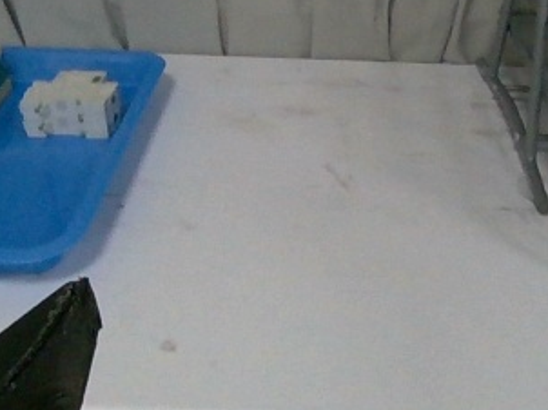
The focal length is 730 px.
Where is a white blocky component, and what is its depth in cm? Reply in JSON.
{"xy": [80, 102], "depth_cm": 62.7}
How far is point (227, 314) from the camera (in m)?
0.462
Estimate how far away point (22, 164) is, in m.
0.605
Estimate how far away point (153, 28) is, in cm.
78.3
